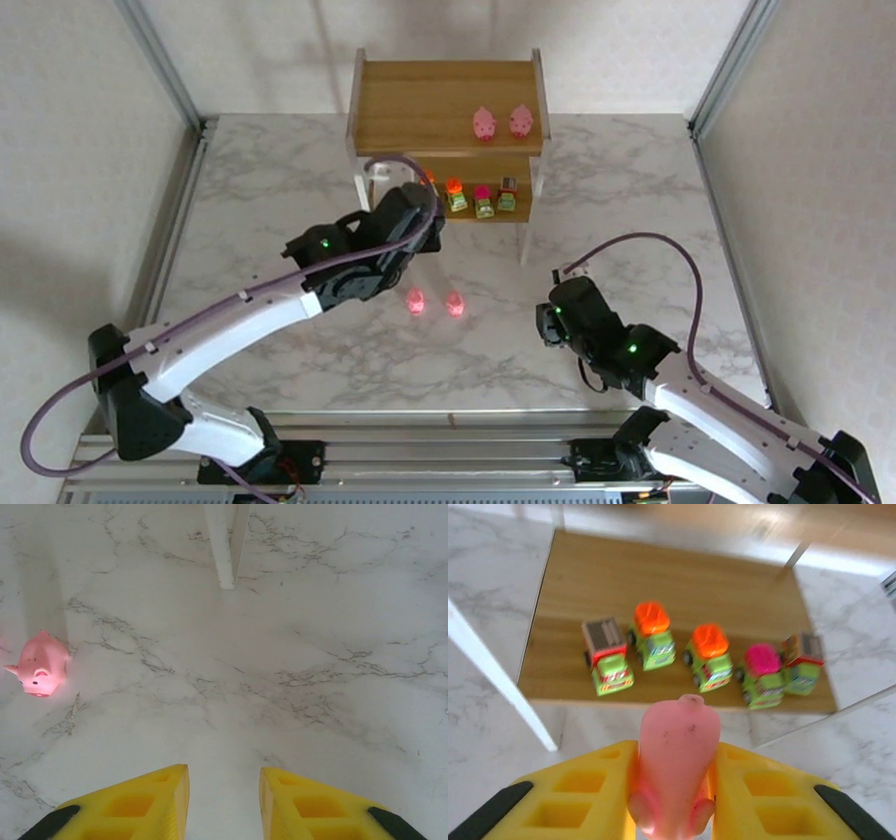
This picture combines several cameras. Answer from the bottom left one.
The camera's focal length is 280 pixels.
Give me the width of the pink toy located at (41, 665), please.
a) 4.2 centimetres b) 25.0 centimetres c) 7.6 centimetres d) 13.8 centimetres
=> a
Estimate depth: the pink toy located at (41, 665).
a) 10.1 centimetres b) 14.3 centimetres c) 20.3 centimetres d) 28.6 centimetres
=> c
